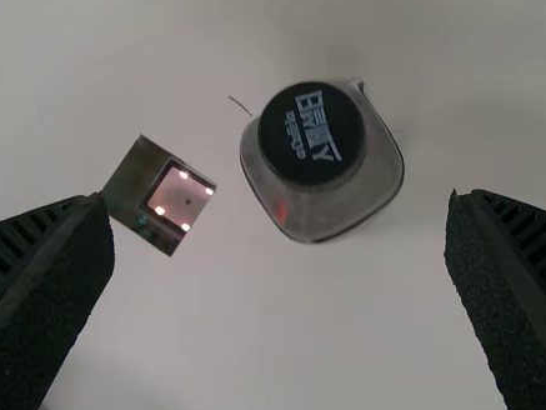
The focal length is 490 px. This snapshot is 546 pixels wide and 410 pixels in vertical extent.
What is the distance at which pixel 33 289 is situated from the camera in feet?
0.278

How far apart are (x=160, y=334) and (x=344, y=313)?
0.123 m

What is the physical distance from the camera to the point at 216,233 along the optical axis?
34.0 cm

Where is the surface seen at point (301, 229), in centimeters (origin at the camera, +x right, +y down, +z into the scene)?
(1.3, 1.0, 21.0)

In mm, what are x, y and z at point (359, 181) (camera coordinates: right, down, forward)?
(34, -9, 188)

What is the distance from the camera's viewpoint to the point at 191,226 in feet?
1.127

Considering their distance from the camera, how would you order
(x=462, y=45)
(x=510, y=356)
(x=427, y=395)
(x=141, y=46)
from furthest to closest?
(x=141, y=46)
(x=462, y=45)
(x=427, y=395)
(x=510, y=356)

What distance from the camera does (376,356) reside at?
1.026ft

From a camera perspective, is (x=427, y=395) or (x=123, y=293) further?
(x=123, y=293)

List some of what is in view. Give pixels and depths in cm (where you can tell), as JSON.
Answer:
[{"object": "bottle", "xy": [316, 166], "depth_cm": 16.8}, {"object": "scanner window", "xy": [174, 203]}]

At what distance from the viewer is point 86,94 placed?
368 millimetres

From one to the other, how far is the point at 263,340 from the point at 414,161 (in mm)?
154

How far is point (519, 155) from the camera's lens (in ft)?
1.023

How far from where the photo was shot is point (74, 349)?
13.65 inches

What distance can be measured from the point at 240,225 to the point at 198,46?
0.444 ft

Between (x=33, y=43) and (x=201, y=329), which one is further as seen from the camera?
(x=33, y=43)

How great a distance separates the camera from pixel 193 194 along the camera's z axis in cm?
34.6

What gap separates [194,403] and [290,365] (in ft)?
0.220
